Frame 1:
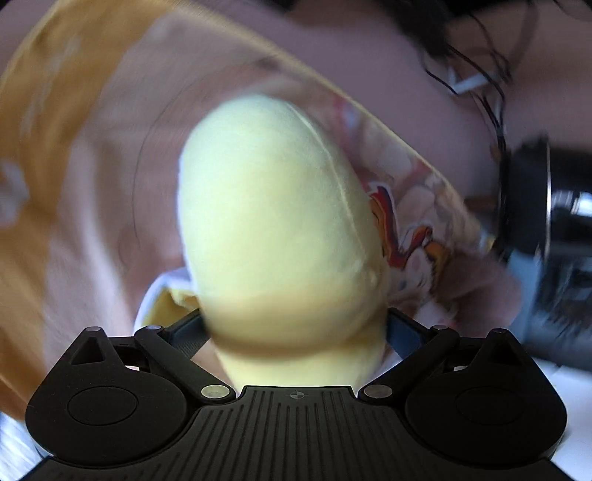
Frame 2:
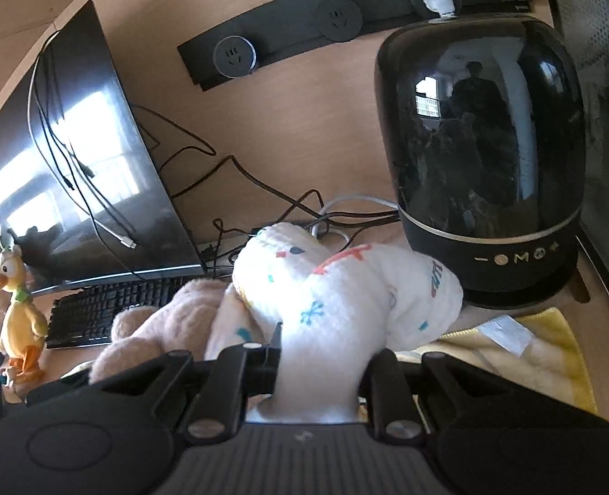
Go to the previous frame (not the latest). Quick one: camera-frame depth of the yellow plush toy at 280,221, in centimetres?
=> Estimated at 10.7 cm.
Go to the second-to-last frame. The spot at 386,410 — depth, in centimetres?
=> Maybe 5.4 cm.
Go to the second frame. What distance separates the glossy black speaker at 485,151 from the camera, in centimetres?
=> Looks like 22.2 cm.
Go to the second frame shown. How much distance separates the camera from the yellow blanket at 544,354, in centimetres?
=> Around 26.6 cm.
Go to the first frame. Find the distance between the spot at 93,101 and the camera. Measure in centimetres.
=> Depth: 11.9 cm.
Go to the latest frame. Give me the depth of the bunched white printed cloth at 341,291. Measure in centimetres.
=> It's about 9.9 cm away.
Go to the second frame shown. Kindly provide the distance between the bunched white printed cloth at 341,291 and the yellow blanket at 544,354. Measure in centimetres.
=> Just about 30.4 cm.
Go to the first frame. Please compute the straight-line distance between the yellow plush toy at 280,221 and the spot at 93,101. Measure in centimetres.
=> The distance is about 14.3 cm.
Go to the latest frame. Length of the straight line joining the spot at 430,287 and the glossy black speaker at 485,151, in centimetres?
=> Roughly 16.5 cm in a straight line.
